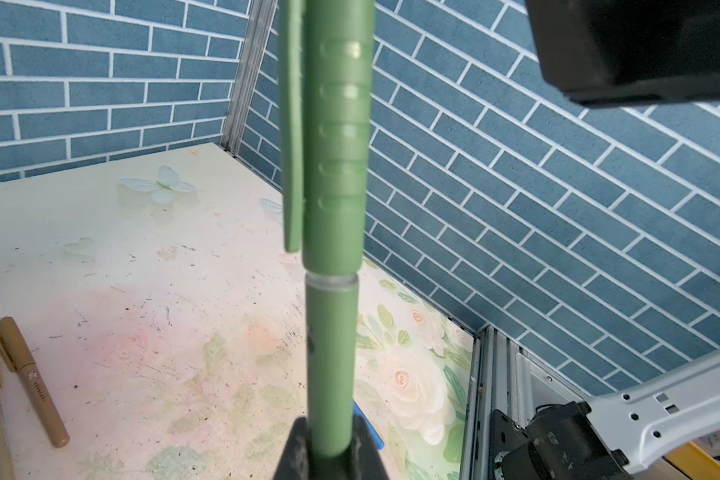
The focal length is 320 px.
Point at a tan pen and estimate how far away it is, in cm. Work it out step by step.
Pixel: (18, 357)
Endpoints: (0, 321), (62, 446)
Size in the image = sqrt((62 - 0)**2 + (446 - 321)**2) = 140 px
True size ~ 13.6 cm
Depth = focal length * true size / size in the image = 320 * 13.6 / 140 = 31.1 cm
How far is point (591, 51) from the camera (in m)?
0.08
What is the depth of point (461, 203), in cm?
63.5
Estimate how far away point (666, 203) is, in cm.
50.0
